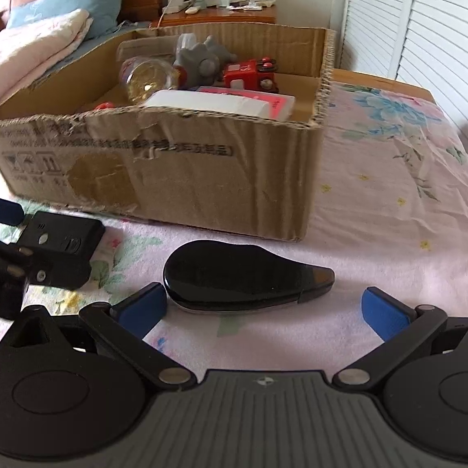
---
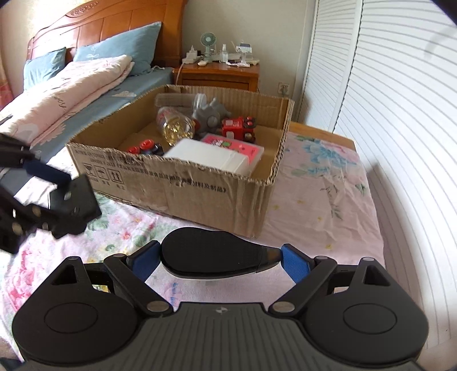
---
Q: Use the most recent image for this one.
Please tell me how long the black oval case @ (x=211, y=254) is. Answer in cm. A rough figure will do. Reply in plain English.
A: I make the black oval case @ (x=211, y=254) about 8 cm.
